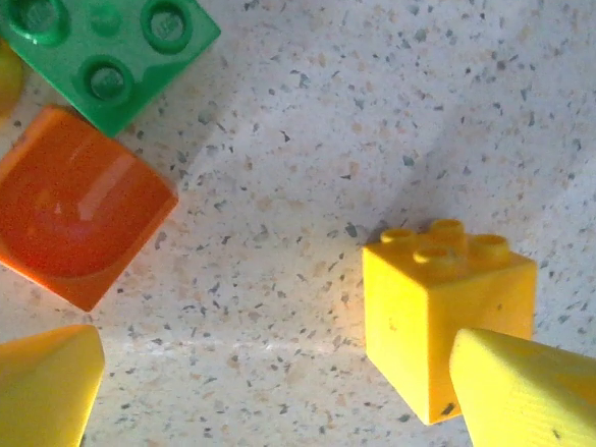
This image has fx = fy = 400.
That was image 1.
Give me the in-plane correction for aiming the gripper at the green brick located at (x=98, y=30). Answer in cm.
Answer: 3.3 to the left / 6.8 up
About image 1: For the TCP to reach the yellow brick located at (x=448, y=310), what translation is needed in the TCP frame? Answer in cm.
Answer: 4.0 to the right / 0.8 up / 0.4 forward
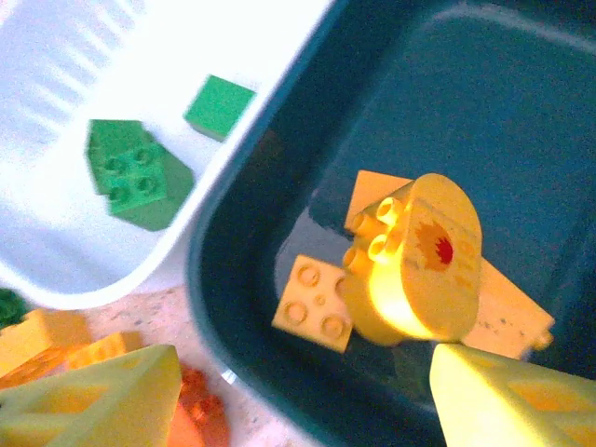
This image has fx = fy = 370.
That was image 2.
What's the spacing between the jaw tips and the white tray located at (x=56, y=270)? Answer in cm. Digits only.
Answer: 14.1
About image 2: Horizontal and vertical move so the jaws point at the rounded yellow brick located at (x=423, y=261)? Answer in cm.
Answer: 4.1 to the right / 0.7 up
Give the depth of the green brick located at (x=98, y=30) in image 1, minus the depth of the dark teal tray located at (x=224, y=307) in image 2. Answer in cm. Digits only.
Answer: -7.4
